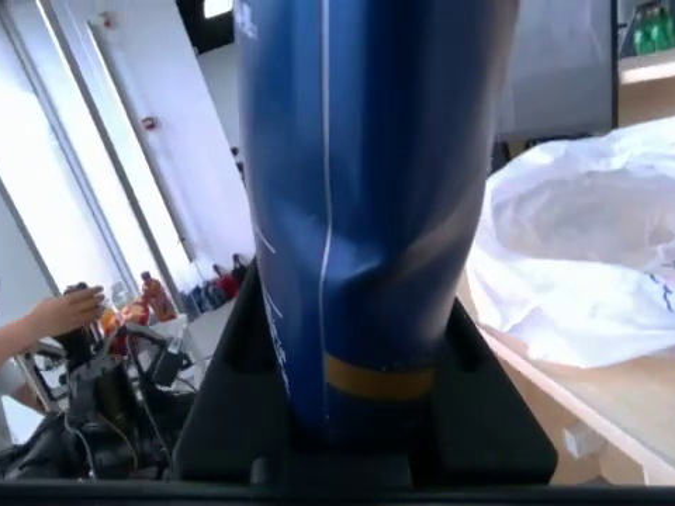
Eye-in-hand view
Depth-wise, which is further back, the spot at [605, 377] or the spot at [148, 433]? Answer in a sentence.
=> That's the spot at [148, 433].
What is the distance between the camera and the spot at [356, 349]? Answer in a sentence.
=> It's roughly 2.4 in from the lens.
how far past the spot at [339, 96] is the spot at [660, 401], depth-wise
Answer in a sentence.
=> It's 11.5 in farther away.
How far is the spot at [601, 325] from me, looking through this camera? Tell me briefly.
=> About 15.0 in.
